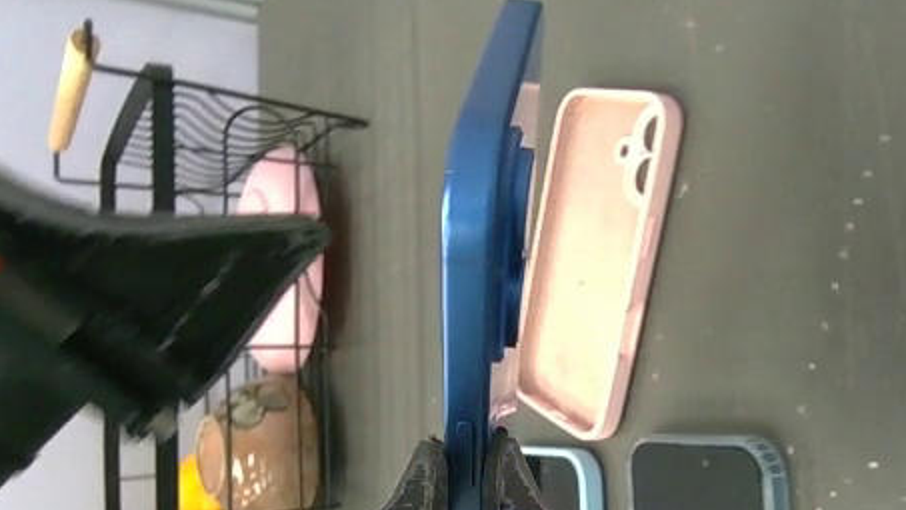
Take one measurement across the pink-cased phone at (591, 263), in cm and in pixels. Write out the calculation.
True size: about 15.4 cm
Edges: (559, 424), (626, 91)
Size in the image = sqrt((626 - 559)^2 + (424 - 91)^2) = 340 px
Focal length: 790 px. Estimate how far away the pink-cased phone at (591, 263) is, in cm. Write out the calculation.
Distance from the camera = focal length * true size / size in the image = 790 * 15.4 / 340 = 35.8 cm
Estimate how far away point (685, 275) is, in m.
0.315
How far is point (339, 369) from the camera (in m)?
0.648
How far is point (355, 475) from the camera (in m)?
0.618
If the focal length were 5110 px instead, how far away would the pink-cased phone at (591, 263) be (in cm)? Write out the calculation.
Distance from the camera = focal length * true size / size in the image = 5110 * 15.4 / 340 = 231.5 cm
